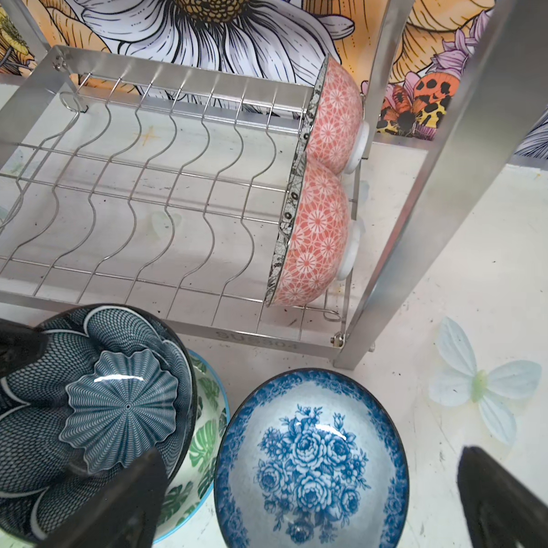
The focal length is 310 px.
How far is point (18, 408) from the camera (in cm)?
17.8
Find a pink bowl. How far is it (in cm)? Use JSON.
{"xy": [337, 128], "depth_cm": 25.7}
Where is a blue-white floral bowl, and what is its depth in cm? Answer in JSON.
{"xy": [310, 474], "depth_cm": 22.9}
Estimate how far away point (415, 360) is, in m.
0.300
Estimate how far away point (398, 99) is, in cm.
41.3
